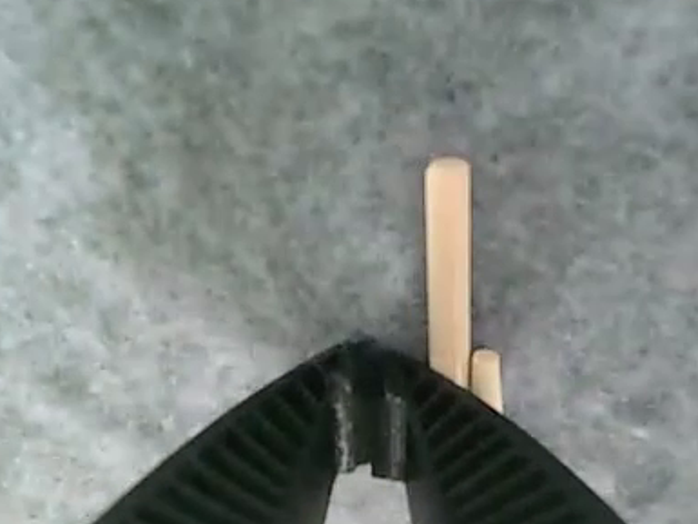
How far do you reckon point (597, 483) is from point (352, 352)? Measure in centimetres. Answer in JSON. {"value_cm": 4.3}
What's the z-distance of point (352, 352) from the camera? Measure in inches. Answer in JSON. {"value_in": 4.5}
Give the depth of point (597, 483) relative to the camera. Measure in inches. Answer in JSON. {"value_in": 4.8}
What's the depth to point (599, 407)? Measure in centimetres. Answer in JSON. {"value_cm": 11.6}
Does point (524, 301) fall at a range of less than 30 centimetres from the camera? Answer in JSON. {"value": true}
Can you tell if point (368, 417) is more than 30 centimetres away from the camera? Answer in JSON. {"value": false}
